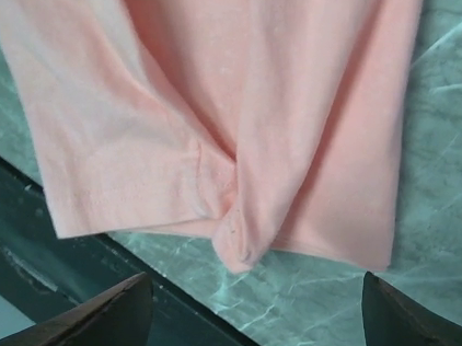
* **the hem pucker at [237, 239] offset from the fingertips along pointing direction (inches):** 2
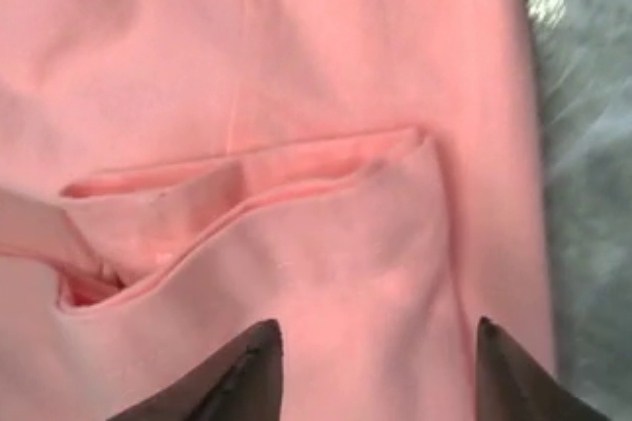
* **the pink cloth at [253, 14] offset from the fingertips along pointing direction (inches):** 3
